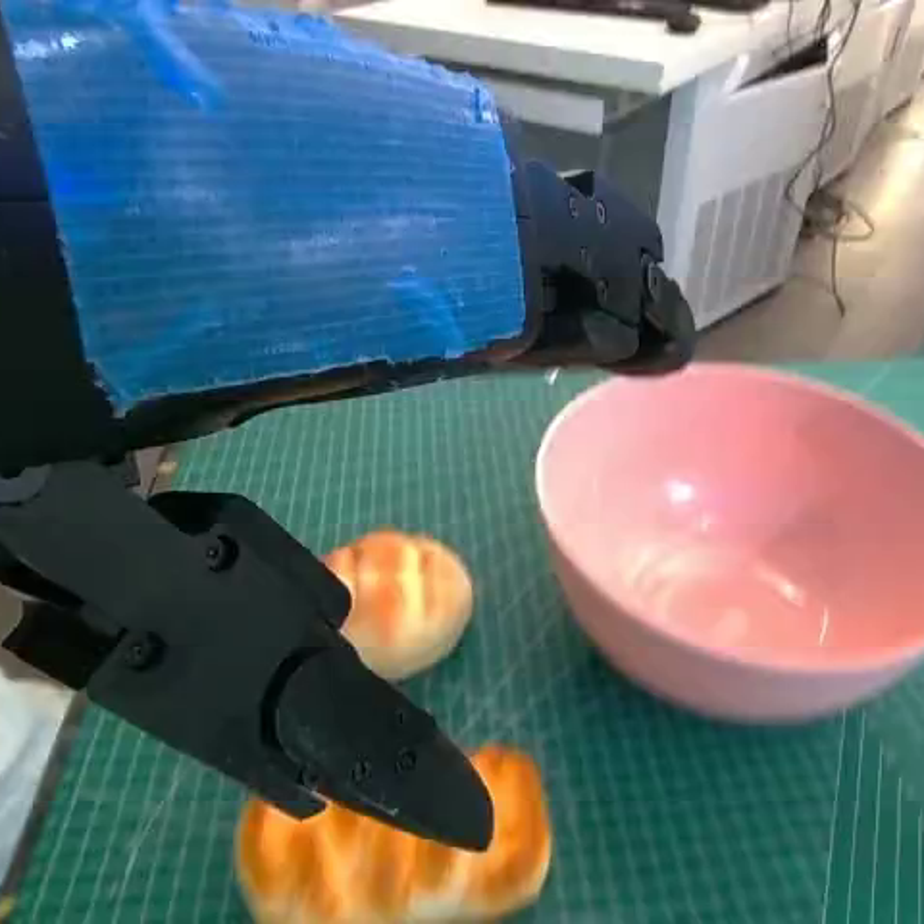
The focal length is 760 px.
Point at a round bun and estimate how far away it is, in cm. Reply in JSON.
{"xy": [399, 599], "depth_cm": 34.3}
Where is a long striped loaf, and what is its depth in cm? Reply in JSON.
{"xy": [391, 851], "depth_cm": 25.7}
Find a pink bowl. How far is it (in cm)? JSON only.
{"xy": [765, 543], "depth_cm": 41.5}
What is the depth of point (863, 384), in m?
0.574
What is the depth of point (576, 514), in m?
0.361
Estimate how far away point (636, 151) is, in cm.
149.6
